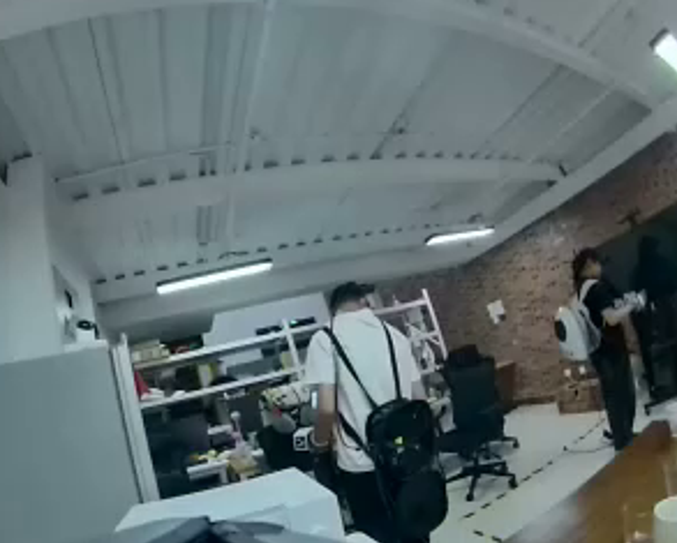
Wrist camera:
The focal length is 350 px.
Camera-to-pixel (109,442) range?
2.5 feet
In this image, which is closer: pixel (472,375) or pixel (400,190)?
pixel (472,375)
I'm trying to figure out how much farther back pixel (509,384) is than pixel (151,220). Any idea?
6.6 feet
